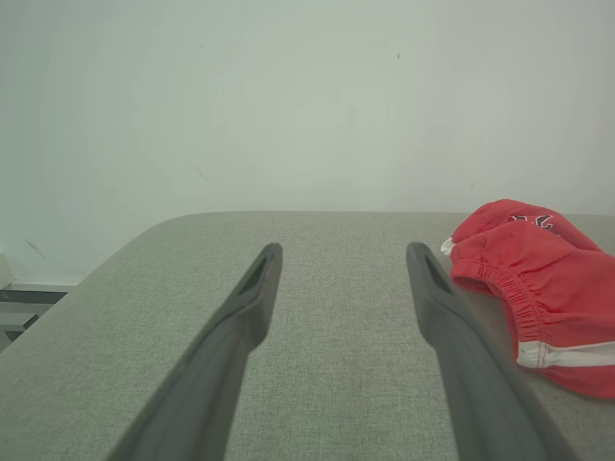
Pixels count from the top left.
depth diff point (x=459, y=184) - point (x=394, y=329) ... 15 inches
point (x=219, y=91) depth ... 24 inches
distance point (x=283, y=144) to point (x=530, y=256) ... 20 inches
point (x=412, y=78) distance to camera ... 23 inches
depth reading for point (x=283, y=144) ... 26 inches
